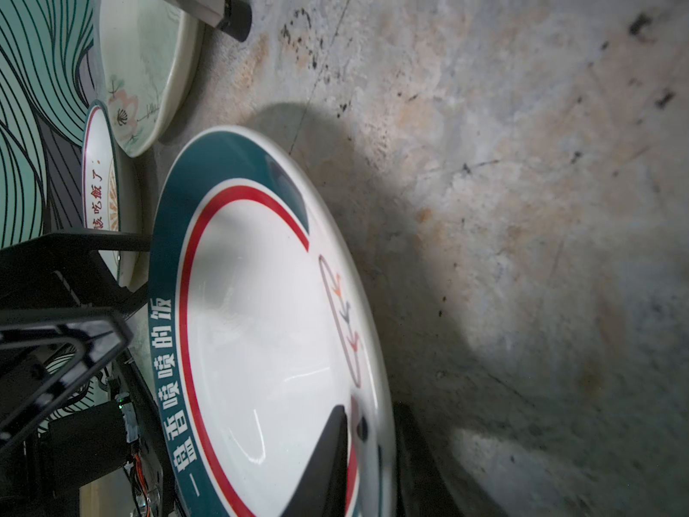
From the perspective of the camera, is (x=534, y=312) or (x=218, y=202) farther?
(x=218, y=202)

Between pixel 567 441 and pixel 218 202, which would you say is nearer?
pixel 567 441

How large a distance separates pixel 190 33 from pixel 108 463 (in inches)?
13.90

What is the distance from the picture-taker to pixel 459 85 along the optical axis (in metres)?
0.076

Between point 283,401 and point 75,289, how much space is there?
0.165 m

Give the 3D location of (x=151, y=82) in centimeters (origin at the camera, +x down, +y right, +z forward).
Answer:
(-12.6, -14.7, 23.4)

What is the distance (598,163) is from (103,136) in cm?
42.9

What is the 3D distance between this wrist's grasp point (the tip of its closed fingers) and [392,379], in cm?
1.5

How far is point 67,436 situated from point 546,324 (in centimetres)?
39.2

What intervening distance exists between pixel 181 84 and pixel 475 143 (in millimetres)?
173

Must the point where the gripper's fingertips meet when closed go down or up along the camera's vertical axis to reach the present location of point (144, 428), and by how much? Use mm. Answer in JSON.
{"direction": "down", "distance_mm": 101}

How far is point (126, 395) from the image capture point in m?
0.326

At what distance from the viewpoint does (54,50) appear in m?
0.437

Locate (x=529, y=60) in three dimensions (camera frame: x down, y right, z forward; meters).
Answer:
(-0.044, 0.043, 0.064)

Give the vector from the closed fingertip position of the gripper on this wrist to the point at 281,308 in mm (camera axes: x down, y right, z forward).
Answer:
(-29, -34, 34)

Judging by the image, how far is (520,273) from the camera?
6.8 cm

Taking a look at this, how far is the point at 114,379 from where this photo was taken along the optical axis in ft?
1.221

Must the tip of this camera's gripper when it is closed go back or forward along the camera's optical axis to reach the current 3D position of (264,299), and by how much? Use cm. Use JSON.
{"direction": "forward", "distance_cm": 4.3}

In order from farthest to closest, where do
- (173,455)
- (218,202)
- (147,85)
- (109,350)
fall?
(147,85), (173,455), (218,202), (109,350)

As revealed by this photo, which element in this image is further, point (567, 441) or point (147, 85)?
point (147, 85)

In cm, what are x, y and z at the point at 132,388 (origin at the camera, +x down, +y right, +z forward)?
(12.9, -22.3, 33.1)

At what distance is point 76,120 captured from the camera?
471 millimetres

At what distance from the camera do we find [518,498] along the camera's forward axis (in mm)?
72

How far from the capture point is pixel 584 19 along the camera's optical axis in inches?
2.22

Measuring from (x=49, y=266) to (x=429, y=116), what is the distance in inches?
9.14

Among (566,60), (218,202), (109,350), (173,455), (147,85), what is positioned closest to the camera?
(566,60)

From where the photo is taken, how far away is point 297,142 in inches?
4.94
